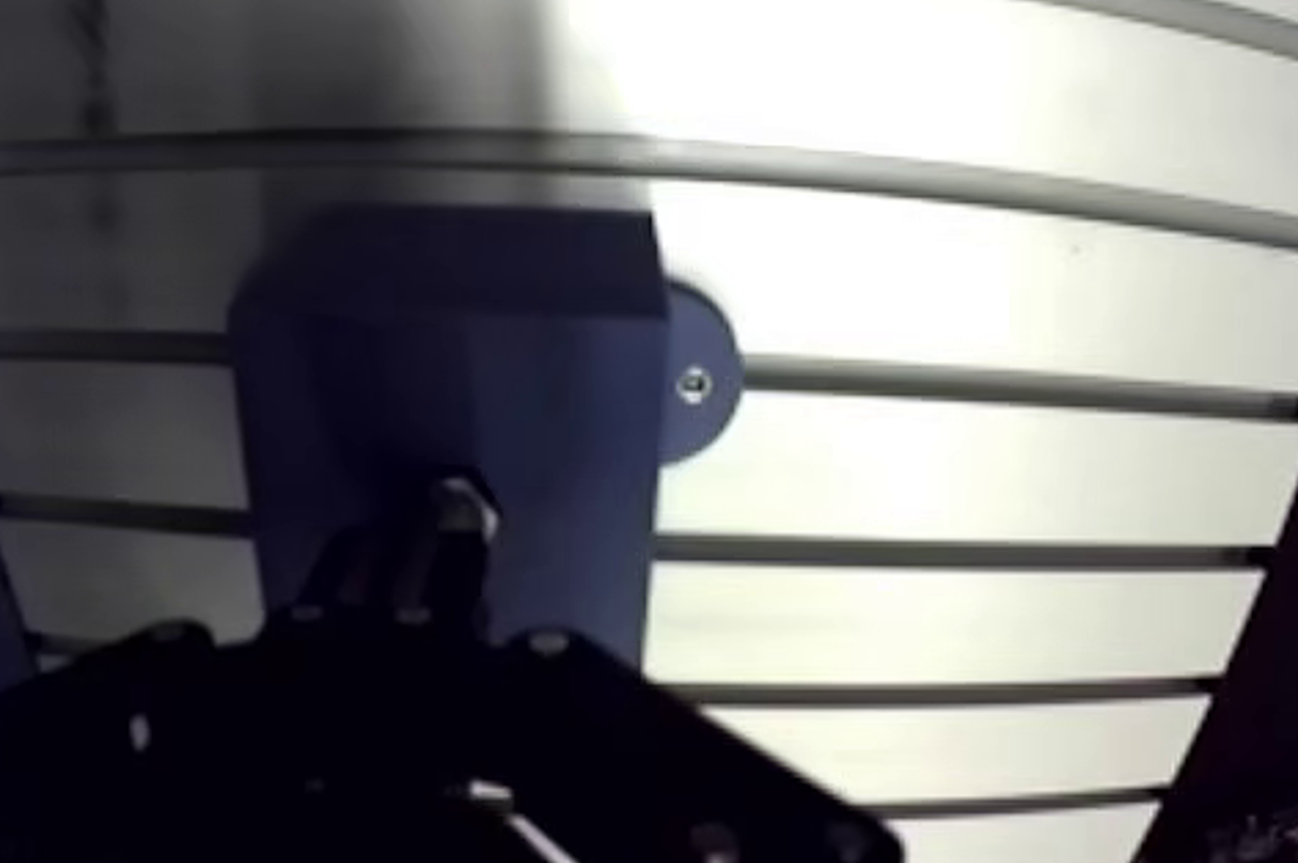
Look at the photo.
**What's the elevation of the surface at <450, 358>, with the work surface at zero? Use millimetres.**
69 millimeters.

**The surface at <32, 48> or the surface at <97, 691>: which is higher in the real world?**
The surface at <97, 691>.

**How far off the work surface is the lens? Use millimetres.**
229 millimeters.

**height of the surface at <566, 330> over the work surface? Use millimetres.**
68 millimeters.

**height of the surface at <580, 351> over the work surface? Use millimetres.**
68 millimeters.

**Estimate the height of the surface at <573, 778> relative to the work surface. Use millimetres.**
140 millimeters.

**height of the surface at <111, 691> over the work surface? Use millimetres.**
138 millimeters.

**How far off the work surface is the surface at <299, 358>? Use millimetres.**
69 millimeters.

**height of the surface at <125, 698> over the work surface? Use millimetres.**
138 millimeters.

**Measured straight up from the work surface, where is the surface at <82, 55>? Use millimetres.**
0 millimeters.

